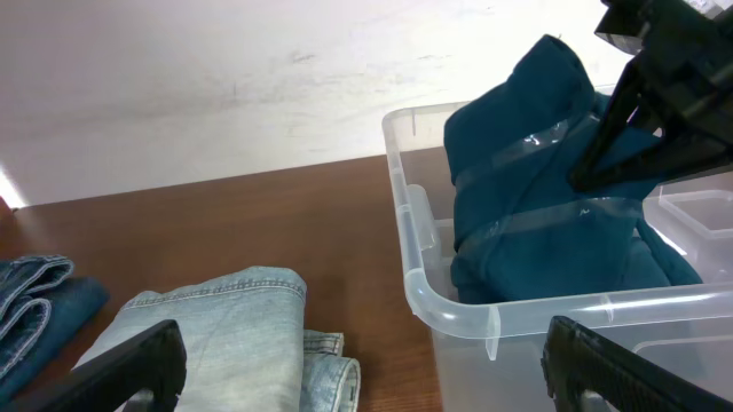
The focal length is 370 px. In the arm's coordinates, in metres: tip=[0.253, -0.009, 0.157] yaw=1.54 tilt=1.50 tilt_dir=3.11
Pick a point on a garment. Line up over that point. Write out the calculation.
Garment: at (49, 302)
Spot straight below the gripper: below the image
Offset right in the image ≈ -0.275 m
Offset up in the image ≈ 0.157 m
Image right, in the arm's axes = (cos(yaw), sin(yaw)) = (cos(1.54), sin(1.54)) = (0.031, 1.000)
Image up, in the arm's axes = (-sin(yaw), cos(yaw)) = (-1.000, 0.031)
Move = offset right * image right + offset up * image up = -0.275 * (0.031, 1.000) + 0.157 * (-1.000, 0.031) = (-0.166, -0.270) m
Goal = tip + move = (0.253, -0.009) + (-0.166, -0.270) = (0.087, -0.279) m
Length of the move = sqrt((-0.166)^2 + (-0.270)^2) = 0.317 m
Lined up to begin with (within 0.02 m)? 0.317 >= 0.02, so no
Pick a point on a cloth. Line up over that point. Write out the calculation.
Cloth: at (266, 366)
Spot straight below the gripper: below the image
Offset right in the image ≈ -0.081 m
Offset up in the image ≈ 0.093 m
Image right, in the arm's axes = (cos(yaw), sin(yaw)) = (cos(1.54), sin(1.54)) = (0.031, 1.000)
Image up, in the arm's axes = (-sin(yaw), cos(yaw)) = (-1.000, 0.031)
Move = offset right * image right + offset up * image up = -0.081 * (0.031, 1.000) + 0.093 * (-1.000, 0.031) = (-0.096, -0.078) m
Goal = tip + move = (0.253, -0.009) + (-0.096, -0.078) = (0.157, -0.087) m
Length of the move = sqrt((-0.096)^2 + (-0.078)^2) = 0.124 m
Lined up to begin with (within 0.02 m)? 0.124 >= 0.02, so no
